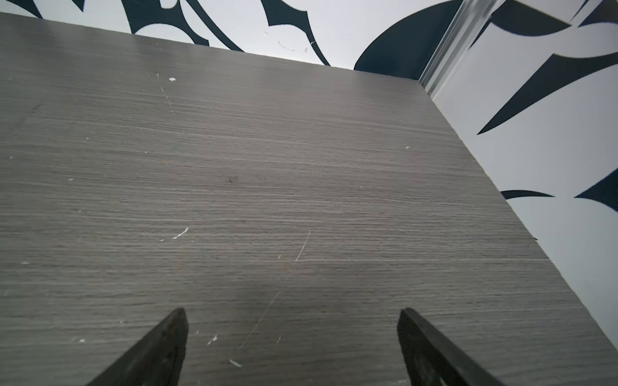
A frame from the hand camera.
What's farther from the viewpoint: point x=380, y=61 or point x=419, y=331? point x=380, y=61
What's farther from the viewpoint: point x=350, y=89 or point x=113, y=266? point x=350, y=89
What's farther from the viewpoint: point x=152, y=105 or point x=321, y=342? point x=152, y=105
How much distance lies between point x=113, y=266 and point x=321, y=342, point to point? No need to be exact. around 14 cm
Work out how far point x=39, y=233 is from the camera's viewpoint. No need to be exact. around 15 cm
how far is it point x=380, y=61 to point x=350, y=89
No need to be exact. around 13 cm
